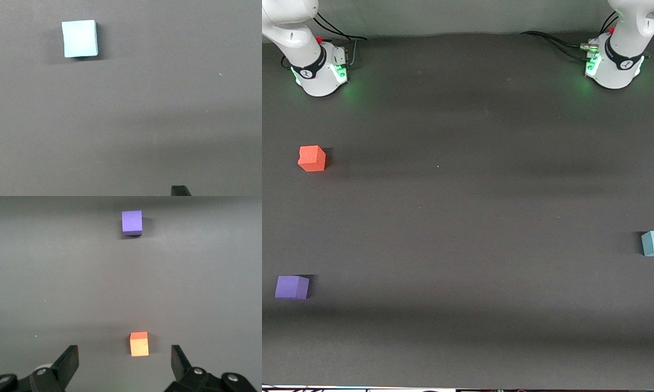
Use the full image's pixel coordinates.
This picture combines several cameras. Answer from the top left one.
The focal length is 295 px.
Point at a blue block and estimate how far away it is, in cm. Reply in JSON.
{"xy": [79, 39], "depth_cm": 51.8}
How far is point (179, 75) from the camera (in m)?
0.584
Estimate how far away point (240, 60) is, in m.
0.577
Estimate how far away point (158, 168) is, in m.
0.620
